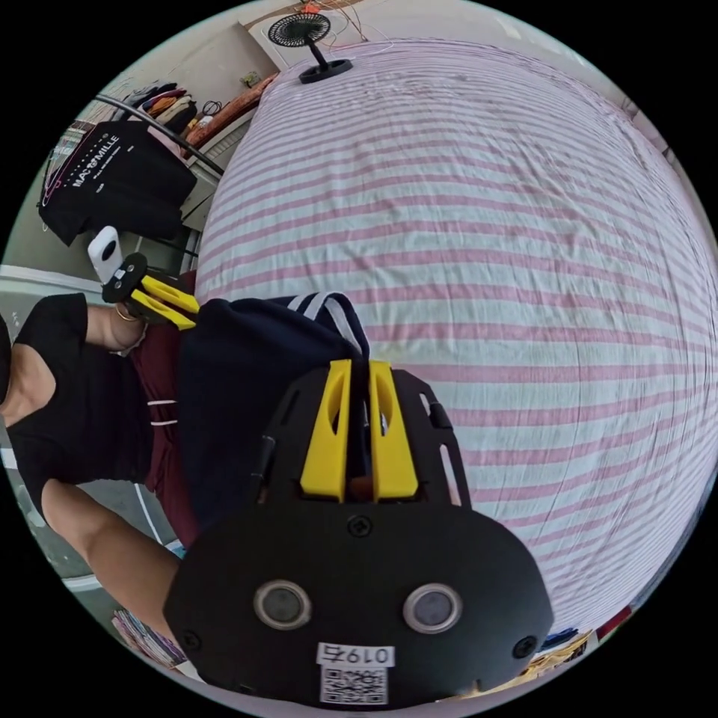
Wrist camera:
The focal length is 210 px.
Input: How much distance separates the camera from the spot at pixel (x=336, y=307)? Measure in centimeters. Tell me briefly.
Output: In camera coordinates, the spot at pixel (x=336, y=307) has a depth of 20.4 cm.
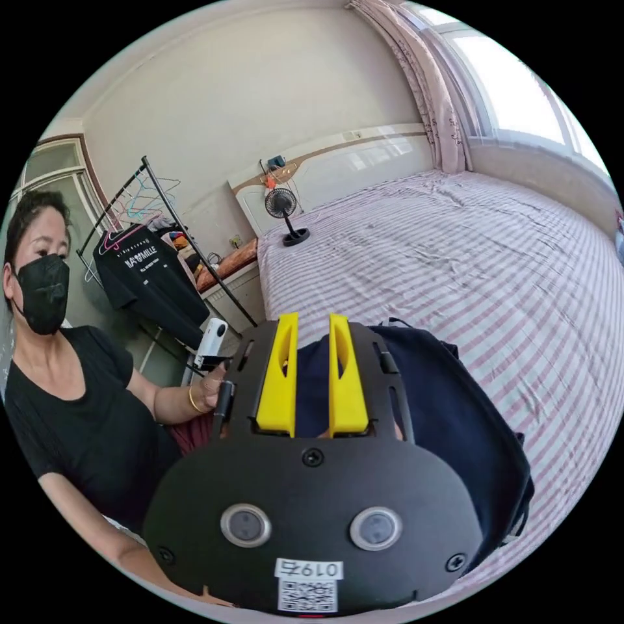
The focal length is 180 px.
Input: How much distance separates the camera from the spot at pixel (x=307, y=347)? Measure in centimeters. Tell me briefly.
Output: In camera coordinates, the spot at pixel (x=307, y=347) has a depth of 41.4 cm.
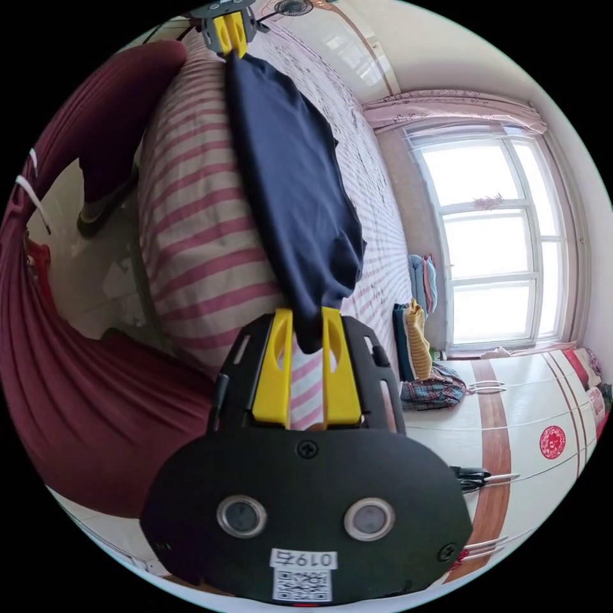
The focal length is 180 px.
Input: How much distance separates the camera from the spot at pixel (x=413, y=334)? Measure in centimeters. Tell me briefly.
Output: In camera coordinates, the spot at pixel (x=413, y=334) has a depth of 76.8 cm.
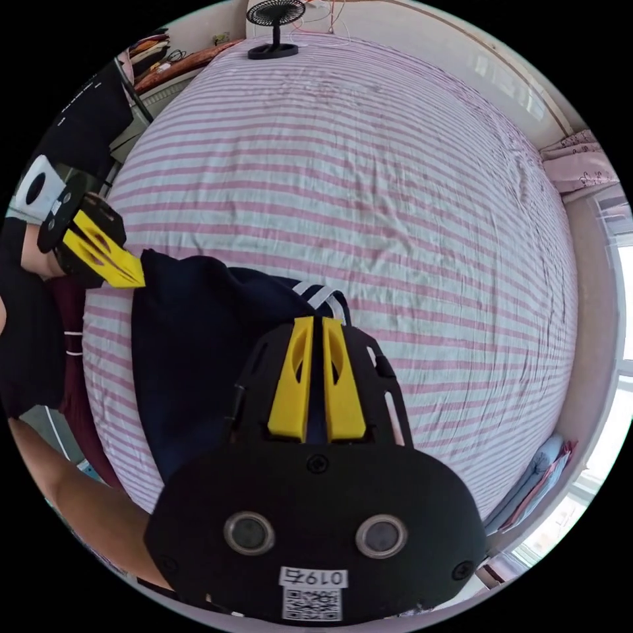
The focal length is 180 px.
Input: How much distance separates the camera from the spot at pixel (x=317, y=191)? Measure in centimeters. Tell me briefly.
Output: In camera coordinates, the spot at pixel (x=317, y=191) has a depth of 24.2 cm.
